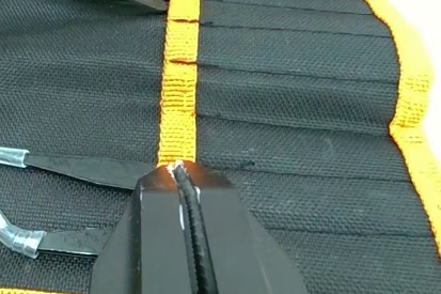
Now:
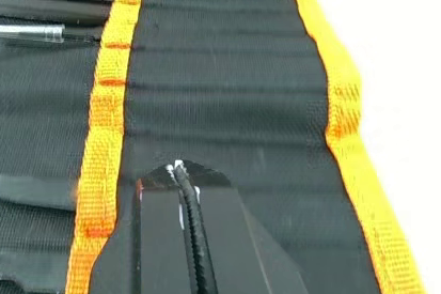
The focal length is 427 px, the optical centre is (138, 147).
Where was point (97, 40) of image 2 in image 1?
[162, 13]
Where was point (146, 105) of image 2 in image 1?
[218, 87]
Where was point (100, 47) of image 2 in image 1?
[168, 22]
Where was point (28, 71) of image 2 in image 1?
[93, 44]
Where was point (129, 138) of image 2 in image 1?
[202, 121]
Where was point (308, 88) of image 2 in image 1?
[378, 76]
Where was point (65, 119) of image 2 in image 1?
[136, 97]
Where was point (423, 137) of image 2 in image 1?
out of view
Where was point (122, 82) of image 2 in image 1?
[192, 62]
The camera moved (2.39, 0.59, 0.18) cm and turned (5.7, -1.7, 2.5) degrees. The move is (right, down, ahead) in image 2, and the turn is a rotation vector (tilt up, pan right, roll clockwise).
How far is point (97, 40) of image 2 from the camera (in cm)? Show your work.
Match in image 1: (162, 13)
Lens distortion: small
With the camera's turn undone = (162, 13) rotated by (-5.7, 1.7, -2.5) degrees = (169, 57)
Parallax in x = 169 − 97 = 72 px
Pixels from centre = 169 − 138 = 31 px
Depth = (focal length × move right − pixels from centre × move ahead) ÷ parallax = (427 × 2.39 − 31 × 0.18) ÷ 72 = (1020.53 − 5.58) ÷ 72 = 1014.95 ÷ 72 = 14.1 cm
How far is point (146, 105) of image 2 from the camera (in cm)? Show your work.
Match in image 1: (218, 87)
Lens distortion: small
With the camera's turn undone = (218, 87) rotated by (-5.7, 1.7, -2.5) degrees = (229, 126)
Parallax in x = 229 − 146 = 83 px
Pixels from centre = 229 − 138 = 91 px
Depth = (focal length × move right − pixels from centre × move ahead) ÷ parallax = (427 × 2.39 − 91 × 0.18) ÷ 83 = (1020.53 − 16.38) ÷ 83 = 1004.15 ÷ 83 = 12.1 cm
